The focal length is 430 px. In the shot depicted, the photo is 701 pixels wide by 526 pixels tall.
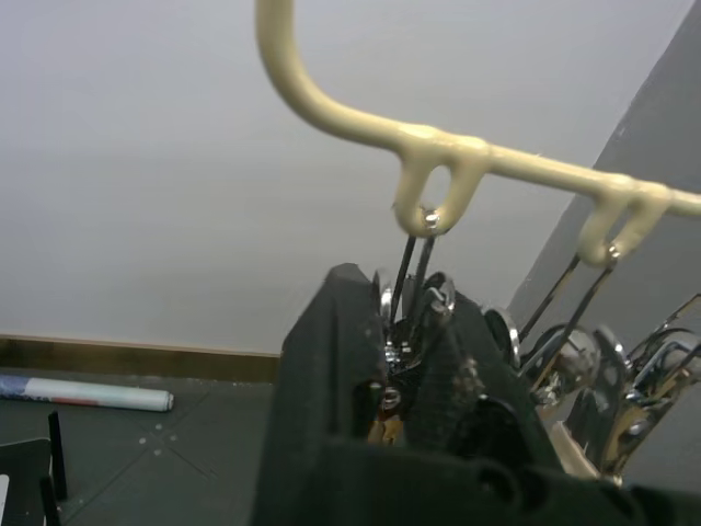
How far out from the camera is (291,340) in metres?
0.076

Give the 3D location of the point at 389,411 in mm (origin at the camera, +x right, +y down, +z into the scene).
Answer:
(7, 28, 82)

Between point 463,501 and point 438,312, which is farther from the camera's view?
point 438,312

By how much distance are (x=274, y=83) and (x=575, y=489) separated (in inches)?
3.23

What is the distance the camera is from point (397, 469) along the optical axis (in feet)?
0.157

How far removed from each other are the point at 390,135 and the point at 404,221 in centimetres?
1.9

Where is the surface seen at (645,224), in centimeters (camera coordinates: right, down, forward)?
(7.3, -1.1, 10.8)

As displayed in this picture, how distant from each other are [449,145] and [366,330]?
0.042 meters

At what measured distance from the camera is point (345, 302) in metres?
0.079

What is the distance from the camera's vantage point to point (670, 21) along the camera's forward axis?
64.0 centimetres

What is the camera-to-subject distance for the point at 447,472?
4.9 cm

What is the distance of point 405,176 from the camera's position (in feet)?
0.291

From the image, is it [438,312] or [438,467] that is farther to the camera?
[438,312]

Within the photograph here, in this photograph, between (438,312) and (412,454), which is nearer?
(412,454)

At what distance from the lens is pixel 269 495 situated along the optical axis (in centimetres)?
5.5

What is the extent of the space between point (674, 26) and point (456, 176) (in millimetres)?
798

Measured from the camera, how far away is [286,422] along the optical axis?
0.066 m

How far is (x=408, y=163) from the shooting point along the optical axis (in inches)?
3.44

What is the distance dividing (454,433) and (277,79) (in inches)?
2.75

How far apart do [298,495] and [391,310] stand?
1.68 inches

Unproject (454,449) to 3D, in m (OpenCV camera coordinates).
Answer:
(0.015, 0.029, 0.067)
